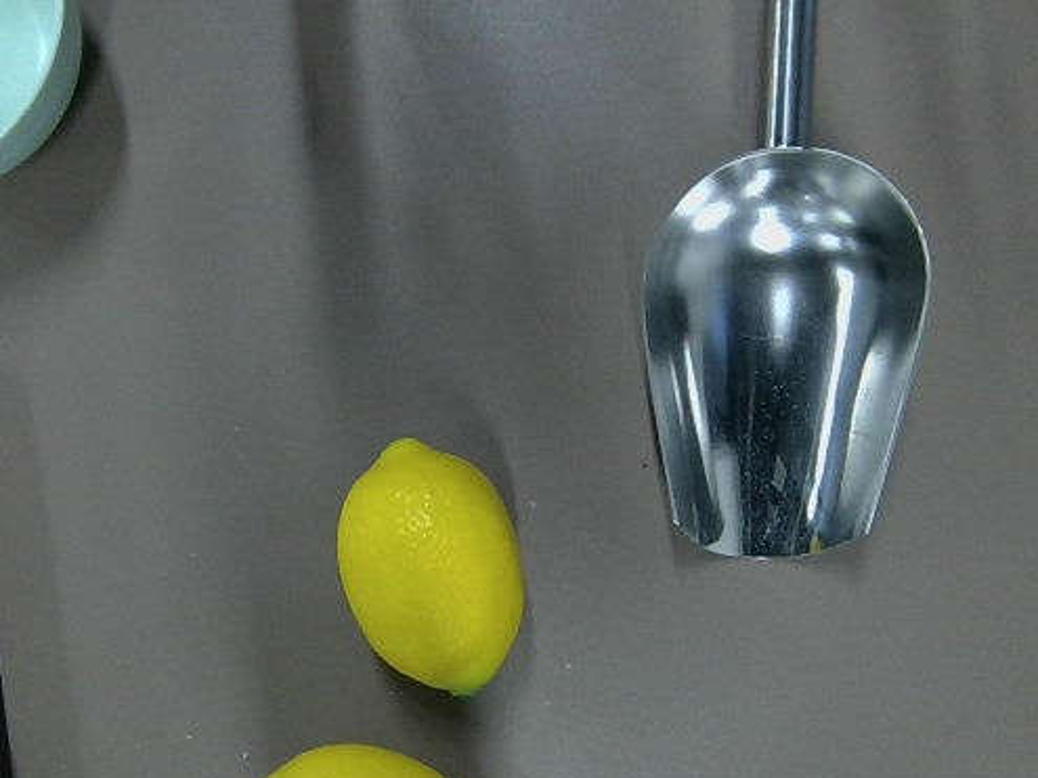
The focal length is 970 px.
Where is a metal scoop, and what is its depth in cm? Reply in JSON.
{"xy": [787, 267], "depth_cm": 34.2}
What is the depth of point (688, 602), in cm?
37.2
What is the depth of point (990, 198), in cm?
36.7
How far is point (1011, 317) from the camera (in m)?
0.364
